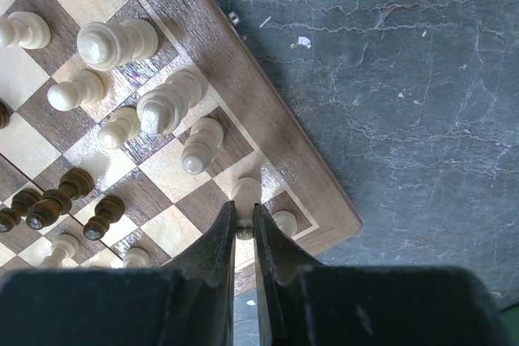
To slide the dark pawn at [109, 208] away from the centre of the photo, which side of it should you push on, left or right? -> Right
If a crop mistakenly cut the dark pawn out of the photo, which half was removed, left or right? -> Left
